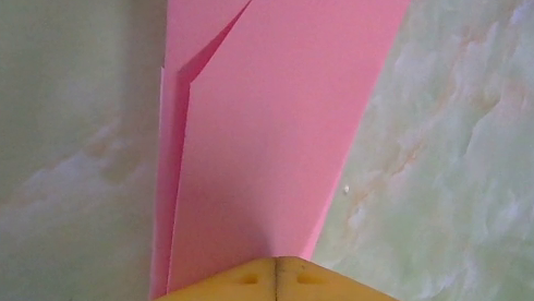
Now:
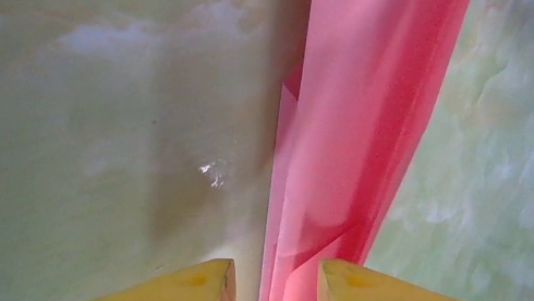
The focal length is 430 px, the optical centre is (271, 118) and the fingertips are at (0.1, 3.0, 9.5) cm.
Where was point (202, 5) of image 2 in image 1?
[42, 171]
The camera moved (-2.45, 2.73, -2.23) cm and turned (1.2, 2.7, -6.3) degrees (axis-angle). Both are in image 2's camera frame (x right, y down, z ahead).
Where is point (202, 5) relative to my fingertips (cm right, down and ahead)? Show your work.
Match in image 1: (42, 171)
Lens distortion: small
Corrected for the turn = (42, 171) rotated by (-1.2, -2.7, 6.3) degrees = (10, 154)
Disparity in x = 10 - 202 = -192 px
Pixels from centre = 10 - 271 = -261 px
Depth = (focal length * move right - pixels from centre * move ahead) / disparity = (430 * (-2.45) - (-261) * (-2.23)) / (-192) = (-1053.5 - 582.03) / (-192) = -1635.53 / (-192) = 8.5 cm
Right of the camera = (x - centre x) * depth / focal length = (202 - 271) * 8.5 / 430 = -1.4 cm
Down from the camera = (y - centre y) * depth / focal length = (5 - 118) * 8.5 / 430 = -2.2 cm
Offset = (right, down, depth) - fingertips = (-1.4, -2.2, 8.5) - (0.1, 3.0, 9.5) = (-1.5, -5.2, -1.0) cm
Between the fingers? no
